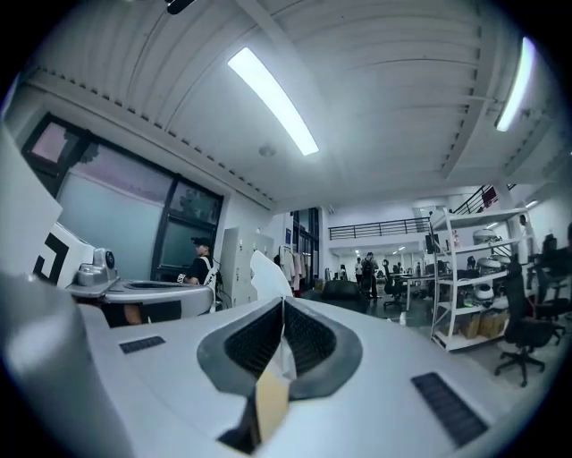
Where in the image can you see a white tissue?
(268,273)

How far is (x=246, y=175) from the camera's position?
230.9 cm

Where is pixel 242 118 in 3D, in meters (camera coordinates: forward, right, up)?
(1.245, -0.484, 1.278)

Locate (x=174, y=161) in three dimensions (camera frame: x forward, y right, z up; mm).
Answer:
(1485, -1571, 985)

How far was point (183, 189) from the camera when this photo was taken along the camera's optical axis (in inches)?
73.09

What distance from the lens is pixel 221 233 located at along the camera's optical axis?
2.152m

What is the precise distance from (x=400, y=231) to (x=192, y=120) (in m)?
6.442

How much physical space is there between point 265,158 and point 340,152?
3.549ft

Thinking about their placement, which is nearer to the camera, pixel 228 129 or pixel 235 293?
pixel 228 129

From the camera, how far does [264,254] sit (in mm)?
2352

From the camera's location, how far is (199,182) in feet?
6.630

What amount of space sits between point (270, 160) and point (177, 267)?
6.997 ft

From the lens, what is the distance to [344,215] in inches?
212.31

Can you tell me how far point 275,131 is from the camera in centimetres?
142.2

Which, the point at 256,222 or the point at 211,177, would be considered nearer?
the point at 211,177

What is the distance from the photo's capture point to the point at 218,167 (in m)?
2.008

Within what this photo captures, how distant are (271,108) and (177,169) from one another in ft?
5.613

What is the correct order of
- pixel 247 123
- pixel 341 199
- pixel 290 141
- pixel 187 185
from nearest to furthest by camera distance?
pixel 247 123 < pixel 290 141 < pixel 187 185 < pixel 341 199
